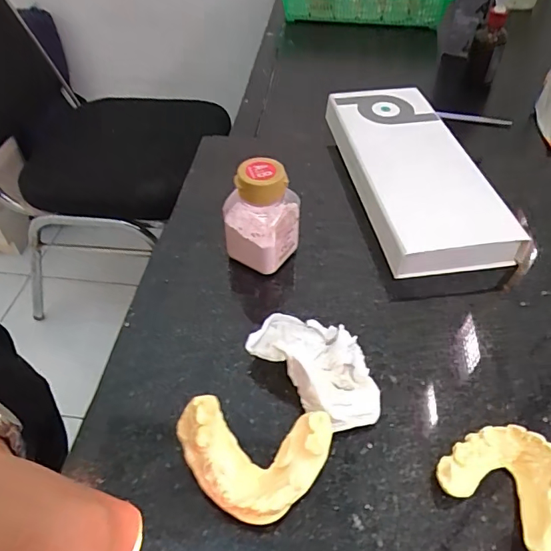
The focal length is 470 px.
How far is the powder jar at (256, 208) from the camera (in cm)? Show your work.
Endpoints: (263, 157), (258, 273)
True size ≈ 7.8 cm
Apparent size = √((263 - 258)² + (273 - 157)²) = 116 px
Distance = focal length × true size / apparent size = 470 × 7.8 / 116 = 31.6 cm
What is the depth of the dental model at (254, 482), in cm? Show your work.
Endpoints: (176, 435), (333, 435)
True size ≈ 7.6 cm
Apparent size = 333 - 176 = 157 px
Distance = focal length × true size / apparent size = 470 × 7.6 / 157 = 22.8 cm
